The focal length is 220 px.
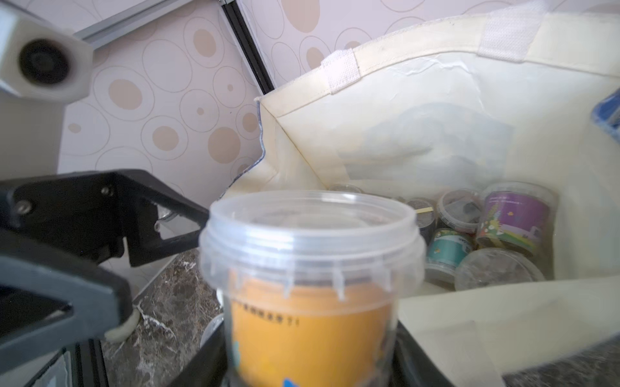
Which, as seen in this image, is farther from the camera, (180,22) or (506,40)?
(180,22)

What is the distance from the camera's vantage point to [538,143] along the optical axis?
207 millimetres

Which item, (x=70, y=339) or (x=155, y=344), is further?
(x=155, y=344)

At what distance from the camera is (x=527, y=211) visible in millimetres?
237

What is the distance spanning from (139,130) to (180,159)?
10.9 centimetres

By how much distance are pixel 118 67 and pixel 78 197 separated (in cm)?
48.3

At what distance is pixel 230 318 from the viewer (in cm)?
5.3

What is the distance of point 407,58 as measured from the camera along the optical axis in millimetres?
218

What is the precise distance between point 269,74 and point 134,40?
1.083 ft

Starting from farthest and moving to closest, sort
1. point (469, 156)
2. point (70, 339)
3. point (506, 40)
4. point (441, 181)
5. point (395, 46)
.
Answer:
point (441, 181)
point (469, 156)
point (395, 46)
point (506, 40)
point (70, 339)

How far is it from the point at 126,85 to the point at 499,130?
0.662 meters

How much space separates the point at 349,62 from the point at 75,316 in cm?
26.2

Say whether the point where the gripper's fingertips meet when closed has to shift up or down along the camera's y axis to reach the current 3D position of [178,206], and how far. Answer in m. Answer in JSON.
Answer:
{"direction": "up", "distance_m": 0.041}

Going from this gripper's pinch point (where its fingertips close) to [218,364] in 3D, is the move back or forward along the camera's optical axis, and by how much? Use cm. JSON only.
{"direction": "back", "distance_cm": 3.0}

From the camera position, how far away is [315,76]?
0.241 m

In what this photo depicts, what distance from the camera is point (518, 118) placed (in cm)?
20.2

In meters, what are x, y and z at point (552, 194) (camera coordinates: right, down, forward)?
(0.261, 0.003, 0.232)

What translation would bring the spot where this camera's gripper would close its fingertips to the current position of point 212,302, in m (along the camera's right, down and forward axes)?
(-0.202, 0.165, 0.358)

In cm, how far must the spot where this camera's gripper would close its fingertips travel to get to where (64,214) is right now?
14.9

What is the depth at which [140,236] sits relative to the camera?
158mm

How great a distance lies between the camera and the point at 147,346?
0.439 metres

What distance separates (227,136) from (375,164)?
1.625ft

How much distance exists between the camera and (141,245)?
159mm

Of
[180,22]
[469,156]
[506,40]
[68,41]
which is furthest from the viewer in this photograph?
[180,22]

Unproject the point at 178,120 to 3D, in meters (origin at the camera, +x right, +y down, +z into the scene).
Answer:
(-0.336, -0.171, 0.560)

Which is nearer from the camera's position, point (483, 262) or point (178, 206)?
point (178, 206)

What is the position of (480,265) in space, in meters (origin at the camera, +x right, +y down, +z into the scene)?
(0.197, 0.079, 0.248)
